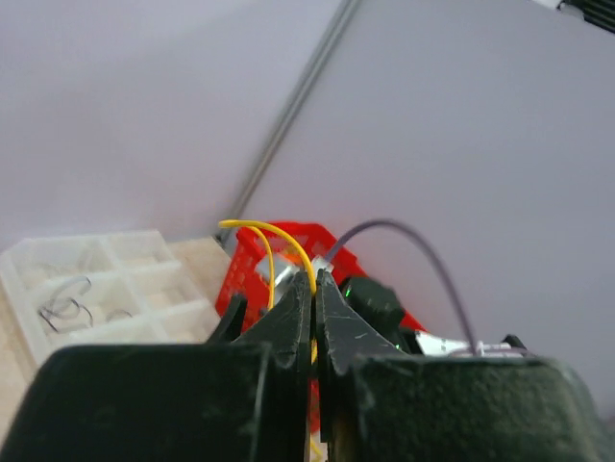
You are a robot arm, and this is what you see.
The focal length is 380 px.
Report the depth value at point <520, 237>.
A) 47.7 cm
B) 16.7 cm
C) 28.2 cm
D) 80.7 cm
D)
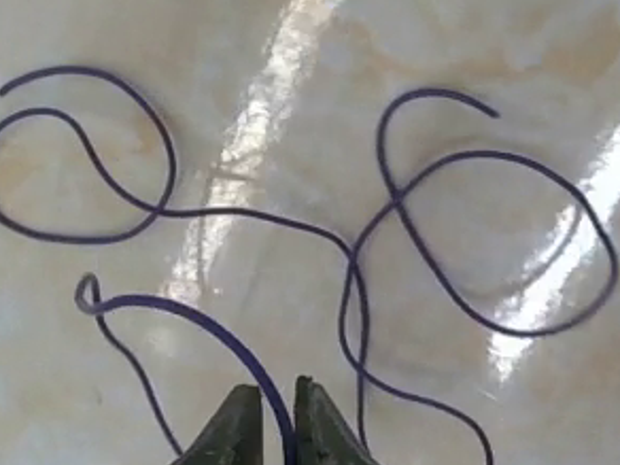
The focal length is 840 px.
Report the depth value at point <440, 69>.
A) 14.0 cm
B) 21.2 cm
B)
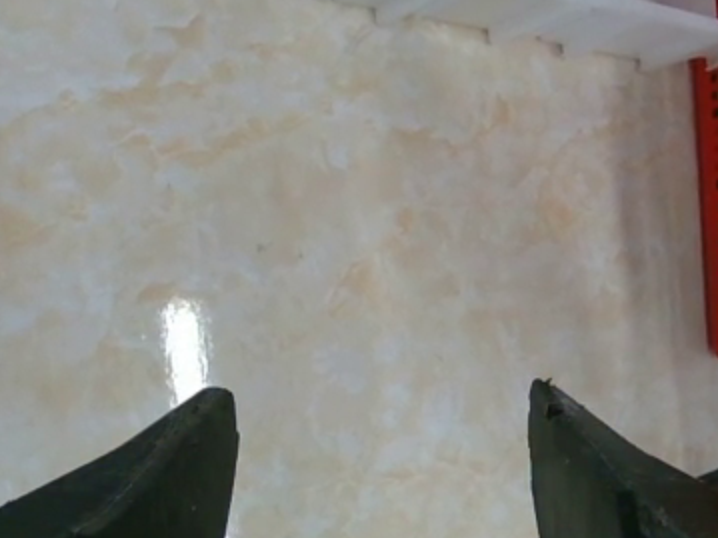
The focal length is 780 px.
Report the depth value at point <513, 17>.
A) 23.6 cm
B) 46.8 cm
B)
